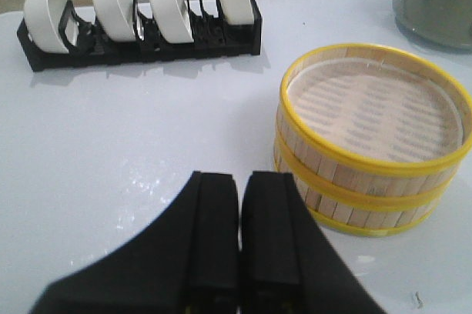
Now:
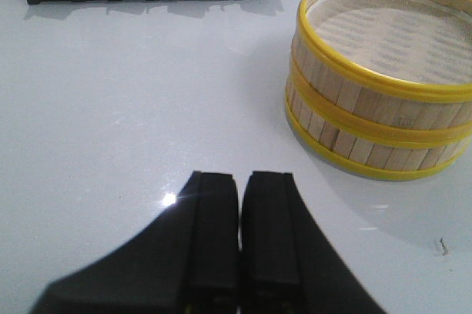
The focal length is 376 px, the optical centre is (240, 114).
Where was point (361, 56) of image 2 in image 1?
[339, 126]
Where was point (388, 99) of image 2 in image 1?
[361, 174]
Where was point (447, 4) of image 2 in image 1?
[415, 71]
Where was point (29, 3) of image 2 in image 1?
[34, 70]
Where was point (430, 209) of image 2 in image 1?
[407, 265]
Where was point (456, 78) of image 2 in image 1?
[423, 146]
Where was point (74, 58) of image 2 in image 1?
[78, 126]
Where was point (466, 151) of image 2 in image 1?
[439, 205]
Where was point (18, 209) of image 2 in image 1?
[34, 283]
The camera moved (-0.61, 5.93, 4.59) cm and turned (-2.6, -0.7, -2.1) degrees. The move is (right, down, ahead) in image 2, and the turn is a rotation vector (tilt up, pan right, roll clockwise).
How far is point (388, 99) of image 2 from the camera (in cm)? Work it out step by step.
Same point in image 1: (361, 174)
Lens distortion: small
Corrected for the turn = (361, 174) rotated by (2.6, 0.7, 2.1) degrees = (363, 161)
Shift in y = 161 − 99 = 62 px
Pixels from centre = 161 − 114 = 47 px
Depth = (focal length × move down − pixels from centre × move ahead) ÷ shift = (376 × 5.93 − 47 × 4.59) ÷ 62 = (2229.68 − 215.73) ÷ 62 = 2013.95 ÷ 62 = 32.5 cm
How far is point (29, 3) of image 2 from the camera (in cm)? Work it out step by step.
Same point in image 1: (34, 70)
Lens distortion: small
Corrected for the turn = (34, 70) rotated by (2.6, 0.7, 2.1) degrees = (41, 45)
Shift in y = 45 − 3 = 42 px
Pixels from centre = 45 − 114 = -69 px
Depth = (focal length × move down − pixels from centre × move ahead) ÷ shift = (376 × 5.93 − (-69) × 4.59) ÷ 42 = (2229.68 − (-316.71)) ÷ 42 = 2546.39 ÷ 42 = 60.6 cm
